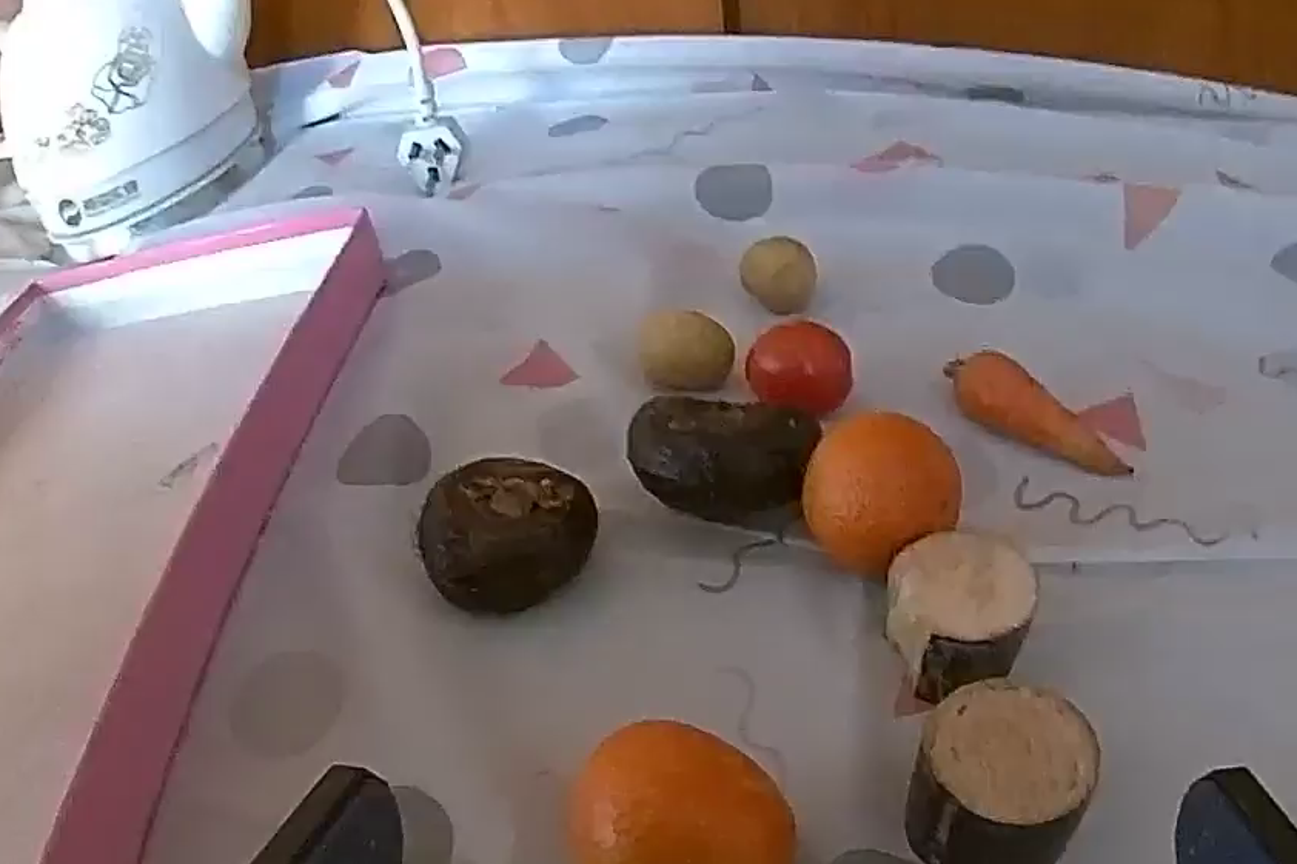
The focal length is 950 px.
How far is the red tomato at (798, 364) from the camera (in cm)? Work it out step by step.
Actual span: about 3.1 cm
Opposite edges: (749, 352), (852, 377)
Span in the image = sqrt((852 - 749)^2 + (377 - 352)^2) = 106 px
Distance from the camera = focal length * actual span / span in the image = 950 * 3.1 / 106 = 27.8 cm
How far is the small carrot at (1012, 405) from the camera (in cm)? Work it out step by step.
Actual span: about 5.3 cm
Opposite edges: (956, 361), (1096, 473)
Span in the image = sqrt((1096 - 956)^2 + (473 - 361)^2) = 179 px
Distance from the camera = focal length * actual span / span in the image = 950 * 5.3 / 179 = 28.1 cm
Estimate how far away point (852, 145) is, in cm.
41.3
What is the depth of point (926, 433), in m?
0.23
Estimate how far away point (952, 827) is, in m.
0.16
